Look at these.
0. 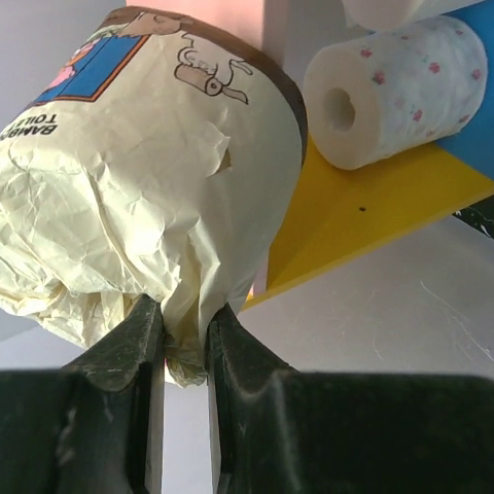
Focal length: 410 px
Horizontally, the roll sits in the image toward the right.
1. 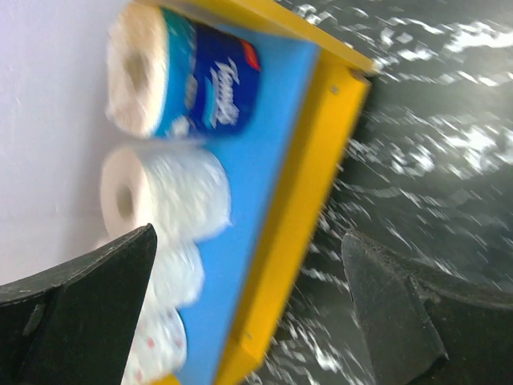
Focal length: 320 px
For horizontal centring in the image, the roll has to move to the right.
